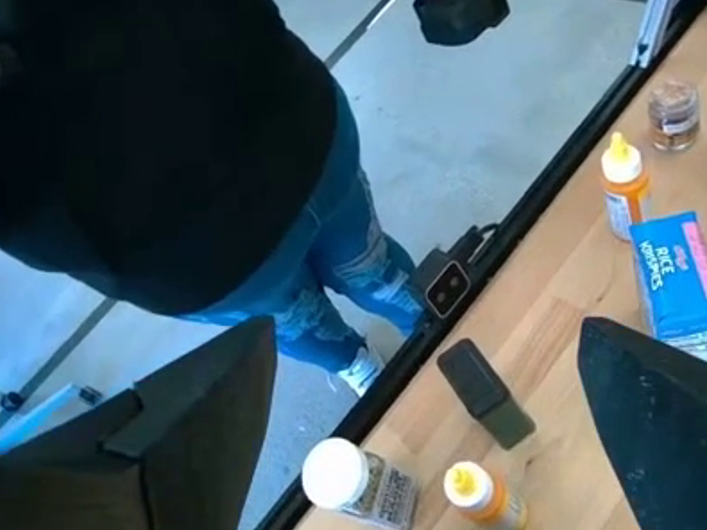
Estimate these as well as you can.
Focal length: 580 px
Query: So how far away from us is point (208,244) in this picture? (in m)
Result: 0.602m
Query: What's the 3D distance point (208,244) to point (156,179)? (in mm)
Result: 95mm
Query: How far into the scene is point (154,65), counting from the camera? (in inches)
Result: 19.4in
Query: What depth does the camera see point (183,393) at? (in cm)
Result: 7.5cm
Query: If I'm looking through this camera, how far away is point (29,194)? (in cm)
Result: 48.1cm
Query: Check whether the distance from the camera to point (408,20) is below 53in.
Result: no
